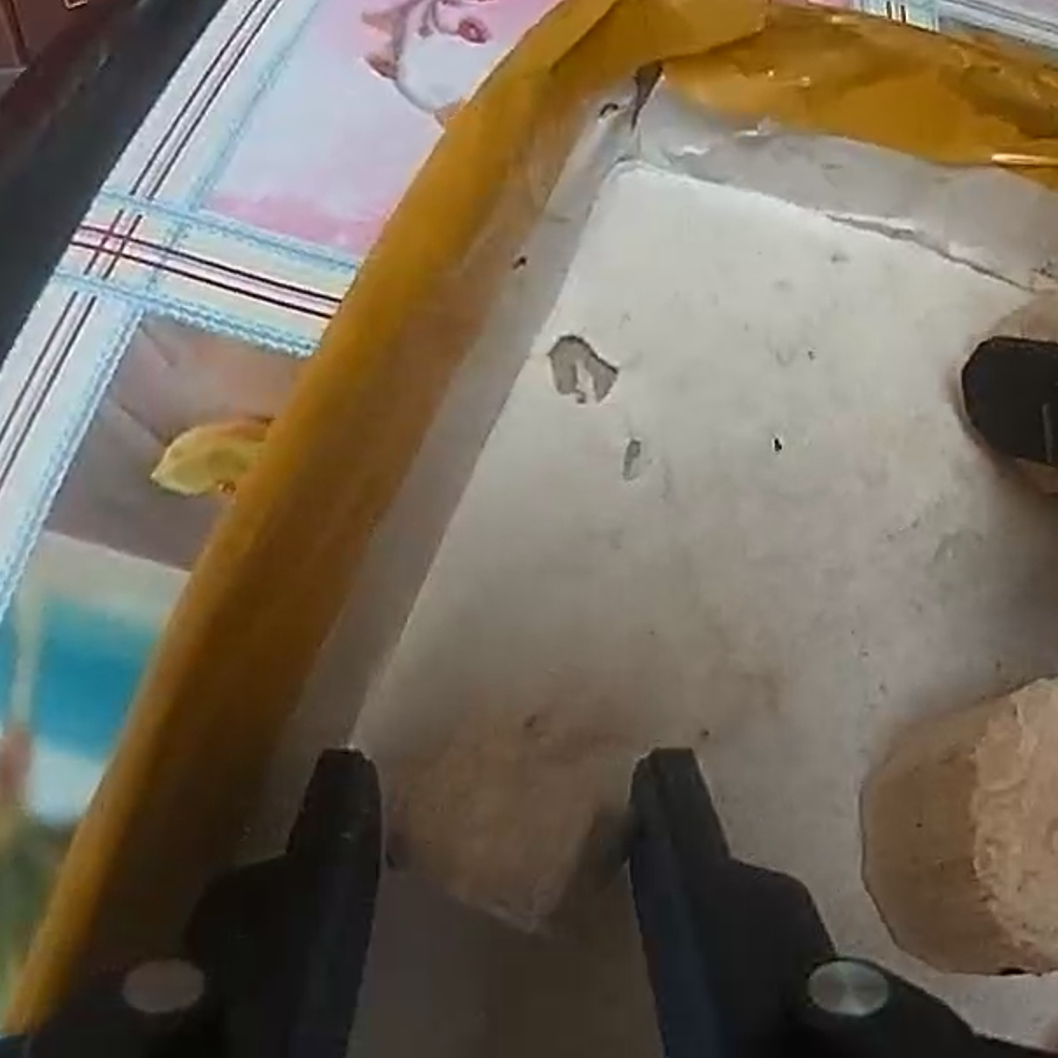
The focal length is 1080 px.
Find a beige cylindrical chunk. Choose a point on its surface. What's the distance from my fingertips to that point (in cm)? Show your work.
Where the fingertips would meet: pixel (497, 785), depth ≈ 13.1 cm
Beige cylindrical chunk: pixel (516, 864), depth ≈ 10.7 cm
Forward = object depth − fingertip depth = 10.7 − 13.1 = -2.4 cm
Right of the fingertips ≈ 0.2 cm
Down from the fingertips ≈ 0.2 cm
Straight-line distance = √(forward² + right² + down²) = √((-2.4)² + 0.2² + 0.2²) = 2.4 cm
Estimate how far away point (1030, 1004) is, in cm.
12.2
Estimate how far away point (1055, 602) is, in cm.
15.2
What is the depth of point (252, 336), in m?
0.174
